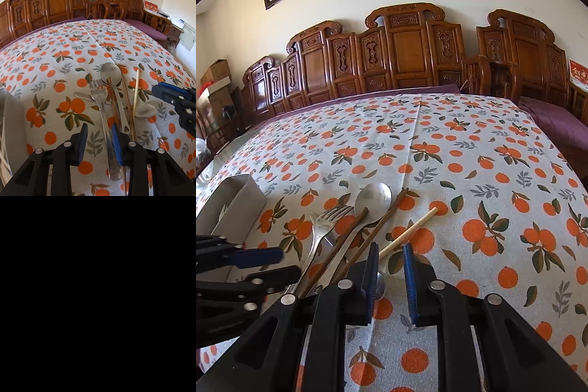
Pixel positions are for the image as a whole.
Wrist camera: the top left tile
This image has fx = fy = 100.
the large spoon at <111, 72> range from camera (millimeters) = 188
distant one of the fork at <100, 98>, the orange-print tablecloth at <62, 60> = orange-print tablecloth
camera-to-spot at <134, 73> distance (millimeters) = 204
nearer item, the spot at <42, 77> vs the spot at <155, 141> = spot at <155, 141>
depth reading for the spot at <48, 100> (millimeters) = 158
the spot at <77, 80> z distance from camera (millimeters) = 184
